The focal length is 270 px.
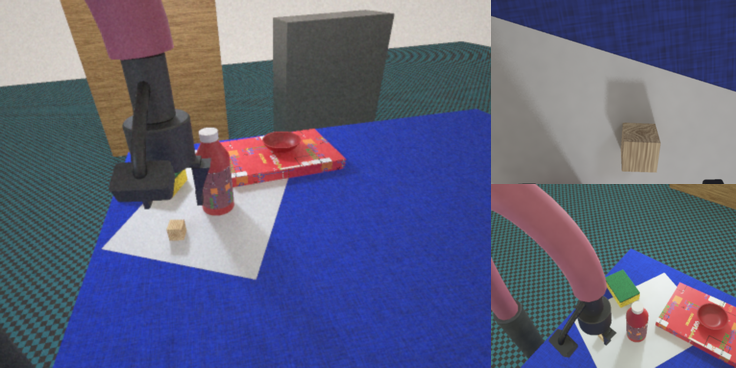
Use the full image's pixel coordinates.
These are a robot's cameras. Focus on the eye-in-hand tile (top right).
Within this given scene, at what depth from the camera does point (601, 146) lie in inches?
8.08

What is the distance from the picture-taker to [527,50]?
17.4cm

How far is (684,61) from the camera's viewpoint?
0.178 m

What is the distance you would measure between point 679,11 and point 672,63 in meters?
0.034

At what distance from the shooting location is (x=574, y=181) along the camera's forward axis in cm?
21.9

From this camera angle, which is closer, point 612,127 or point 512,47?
point 512,47

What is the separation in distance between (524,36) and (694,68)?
0.115 metres

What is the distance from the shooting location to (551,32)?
0.557 feet

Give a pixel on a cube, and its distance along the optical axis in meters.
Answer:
(639, 147), 0.177 meters

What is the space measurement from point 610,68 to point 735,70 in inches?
3.41

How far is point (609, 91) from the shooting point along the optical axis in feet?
0.611

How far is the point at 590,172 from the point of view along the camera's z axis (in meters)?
0.215

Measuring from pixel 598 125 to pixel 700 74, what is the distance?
82 mm

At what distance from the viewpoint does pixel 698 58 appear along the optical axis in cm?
17.7

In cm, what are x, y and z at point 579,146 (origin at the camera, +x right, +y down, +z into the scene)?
(-2.6, 4.1, 20.5)

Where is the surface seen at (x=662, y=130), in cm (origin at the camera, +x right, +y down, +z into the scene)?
(3.7, 2.9, 20.0)

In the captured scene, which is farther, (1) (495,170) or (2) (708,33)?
(1) (495,170)
